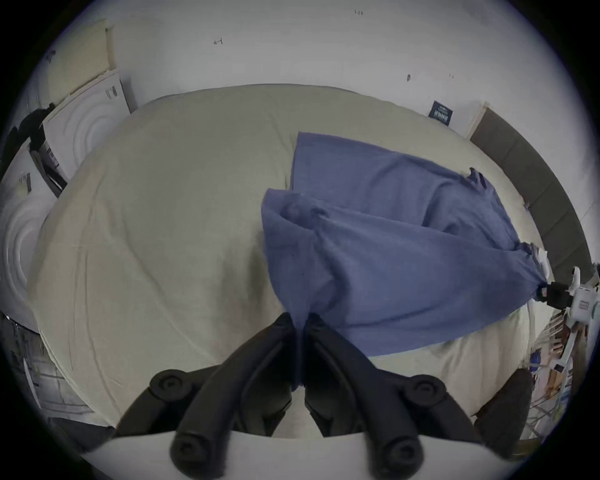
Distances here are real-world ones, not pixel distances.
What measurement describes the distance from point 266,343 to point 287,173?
212 mm

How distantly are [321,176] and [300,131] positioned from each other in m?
0.147

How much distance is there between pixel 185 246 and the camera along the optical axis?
0.559ft

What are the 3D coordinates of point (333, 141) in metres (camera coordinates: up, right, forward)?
(0.174, 0.057, 0.275)

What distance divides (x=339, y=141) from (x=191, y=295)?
12.45 inches

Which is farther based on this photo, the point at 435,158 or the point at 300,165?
the point at 435,158

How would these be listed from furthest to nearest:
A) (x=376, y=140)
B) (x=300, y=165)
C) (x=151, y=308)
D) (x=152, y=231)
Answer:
(x=376, y=140) → (x=300, y=165) → (x=152, y=231) → (x=151, y=308)

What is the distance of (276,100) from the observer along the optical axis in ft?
1.392

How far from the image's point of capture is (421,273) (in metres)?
0.173

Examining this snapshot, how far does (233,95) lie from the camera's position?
466 mm

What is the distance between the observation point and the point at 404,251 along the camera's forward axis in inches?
6.99

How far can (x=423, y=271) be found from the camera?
0.569ft

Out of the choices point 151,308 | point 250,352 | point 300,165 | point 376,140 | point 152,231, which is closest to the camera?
point 250,352

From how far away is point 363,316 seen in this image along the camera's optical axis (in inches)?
6.22

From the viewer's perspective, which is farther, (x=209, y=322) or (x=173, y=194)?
(x=173, y=194)

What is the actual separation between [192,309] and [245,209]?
12.4 centimetres

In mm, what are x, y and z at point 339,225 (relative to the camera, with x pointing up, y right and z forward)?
(16, 41, 180)

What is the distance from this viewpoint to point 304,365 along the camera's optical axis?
0.081m

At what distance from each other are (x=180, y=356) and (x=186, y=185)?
8.54 inches

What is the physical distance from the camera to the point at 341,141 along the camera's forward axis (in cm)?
27.7

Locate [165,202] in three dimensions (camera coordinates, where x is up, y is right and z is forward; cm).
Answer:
(5.4, -18.6, 19.6)

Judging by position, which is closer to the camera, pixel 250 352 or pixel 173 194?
pixel 250 352

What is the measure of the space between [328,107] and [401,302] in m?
0.517
